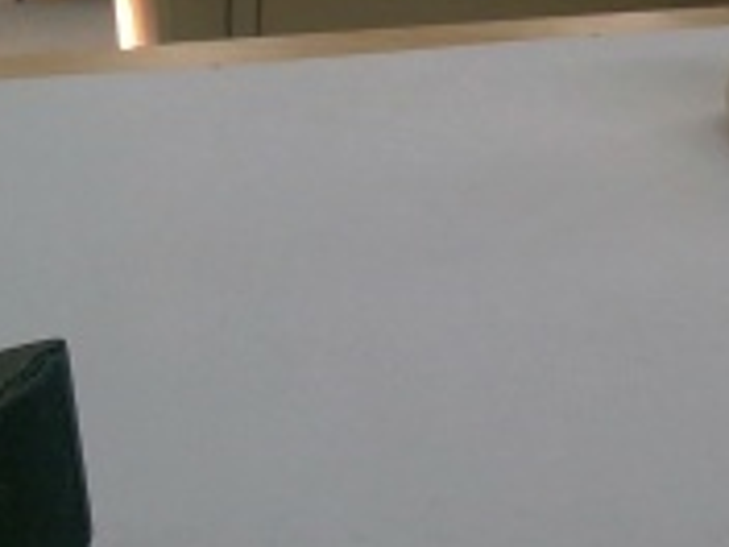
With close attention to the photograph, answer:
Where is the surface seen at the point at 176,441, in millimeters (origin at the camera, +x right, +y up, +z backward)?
(-42, -38, -201)

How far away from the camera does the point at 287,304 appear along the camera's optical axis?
0.824ft

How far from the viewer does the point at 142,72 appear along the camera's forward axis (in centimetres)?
40.9

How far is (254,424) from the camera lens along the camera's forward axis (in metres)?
0.207

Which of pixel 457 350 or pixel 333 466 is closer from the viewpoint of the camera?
pixel 333 466

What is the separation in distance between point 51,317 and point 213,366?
0.050 meters

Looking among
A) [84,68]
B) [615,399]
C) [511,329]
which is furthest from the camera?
[84,68]

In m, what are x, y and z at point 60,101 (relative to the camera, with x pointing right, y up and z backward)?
(-0.121, 0.068, -0.377)

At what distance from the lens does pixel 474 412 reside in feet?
0.695

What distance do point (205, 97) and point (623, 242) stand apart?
0.189 m

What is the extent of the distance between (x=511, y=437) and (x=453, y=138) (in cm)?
17.9

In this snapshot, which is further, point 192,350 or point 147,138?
point 147,138

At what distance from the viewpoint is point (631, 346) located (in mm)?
238

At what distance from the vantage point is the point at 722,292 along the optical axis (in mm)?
263

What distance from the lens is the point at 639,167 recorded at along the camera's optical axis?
341 millimetres

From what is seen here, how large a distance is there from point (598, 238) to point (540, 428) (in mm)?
102

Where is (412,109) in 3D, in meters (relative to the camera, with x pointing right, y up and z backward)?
(0.021, 0.067, -0.383)

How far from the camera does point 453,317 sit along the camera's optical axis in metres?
0.248

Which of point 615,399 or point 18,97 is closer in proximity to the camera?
point 615,399

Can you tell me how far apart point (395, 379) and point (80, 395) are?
0.243 ft

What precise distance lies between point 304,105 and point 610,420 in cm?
21.7

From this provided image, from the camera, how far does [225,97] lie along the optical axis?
0.387m

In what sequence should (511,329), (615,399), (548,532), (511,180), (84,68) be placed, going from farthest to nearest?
(84,68)
(511,180)
(511,329)
(615,399)
(548,532)
